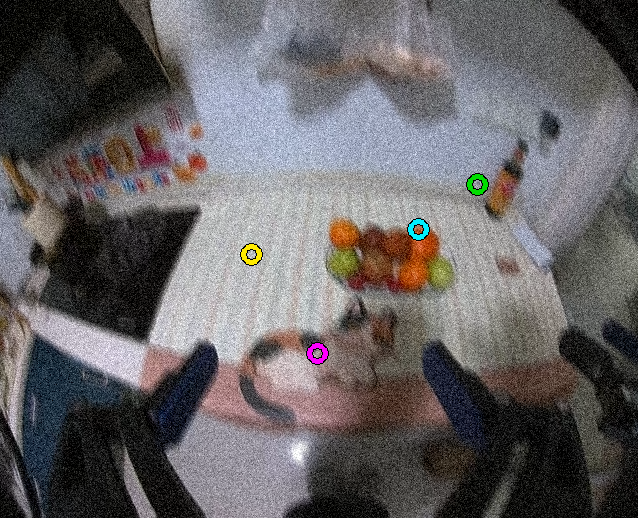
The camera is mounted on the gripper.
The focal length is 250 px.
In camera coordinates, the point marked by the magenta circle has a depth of 41.3 cm.
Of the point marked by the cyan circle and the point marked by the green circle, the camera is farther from the point marked by the green circle.
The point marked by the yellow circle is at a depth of 55.2 cm.
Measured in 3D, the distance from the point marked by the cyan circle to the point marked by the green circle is 33.6 cm.
